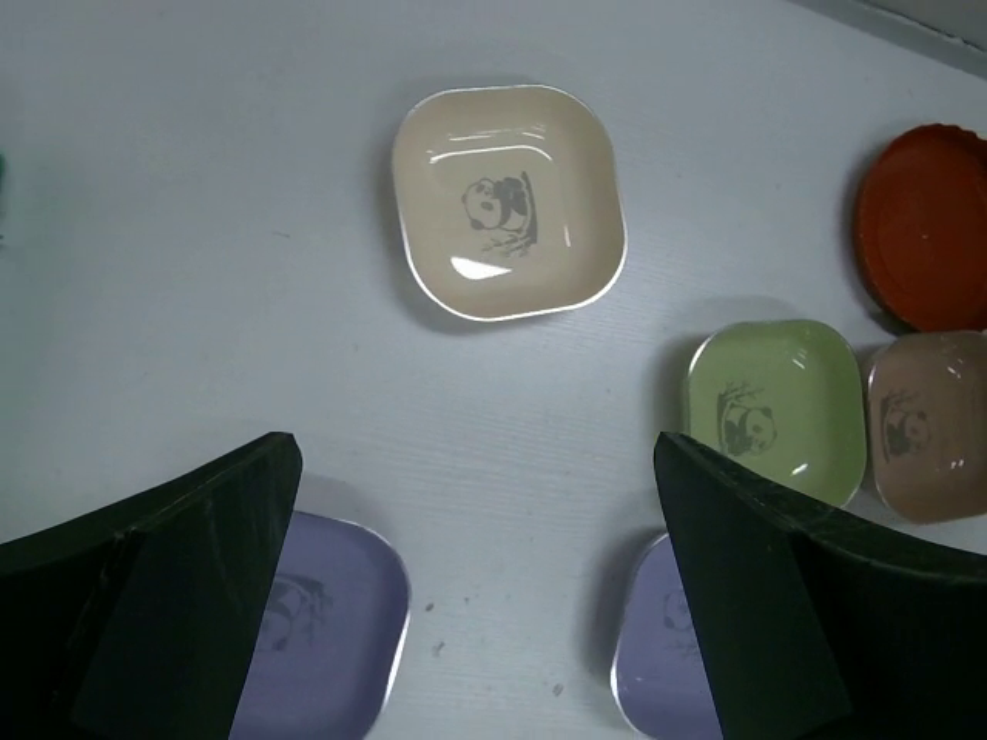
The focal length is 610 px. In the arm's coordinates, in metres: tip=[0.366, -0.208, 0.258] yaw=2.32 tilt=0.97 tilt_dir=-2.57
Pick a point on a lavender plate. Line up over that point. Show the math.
Lavender plate: pixel (330, 640)
Spot straight below the gripper: (392, 427)
Gap right in the image ≈ -0.037 m
Gap up in the image ≈ -0.131 m
Image right, in the arm's axes = (cos(yaw), sin(yaw)) = (cos(2.32), sin(2.32)) = (-0.681, 0.732)
Image up, in the arm's axes = (-sin(yaw), cos(yaw)) = (-0.732, -0.681)
Move = gap right · image right + gap up · image up = -0.037 · (-0.681, 0.732) + (-0.131) · (-0.732, -0.681) = (0.121, 0.062) m
New position = tip + move = (0.366, -0.208) + (0.121, 0.062) = (0.487, -0.146) m
Distance to move = √(0.121² + 0.062²) = 0.136 m
Lined up before moving (within 0.02 m)? 0.136 ≥ 0.02, so no
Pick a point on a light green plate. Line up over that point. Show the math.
Light green plate: pixel (773, 389)
Spot straight below the gripper: (392, 427)
Gap right in the image ≈ 0.281 m
Gap up in the image ≈ 0.026 m
Image right, in the arm's axes = (cos(yaw), sin(yaw)) = (cos(2.32), sin(2.32)) = (-0.681, 0.732)
Image up, in the arm's axes = (-sin(yaw), cos(yaw)) = (-0.732, -0.681)
Move = gap right · image right + gap up · image up = 0.281 · (-0.681, 0.732) + 0.026 · (-0.732, -0.681) = (-0.210, 0.188) m
New position = tip + move = (0.366, -0.208) + (-0.210, 0.188) = (0.156, -0.020) m
Distance to move = √((-0.210)² + 0.188²) = 0.282 m
Lined up before moving (within 0.02 m)? 0.282 ≥ 0.02, so no
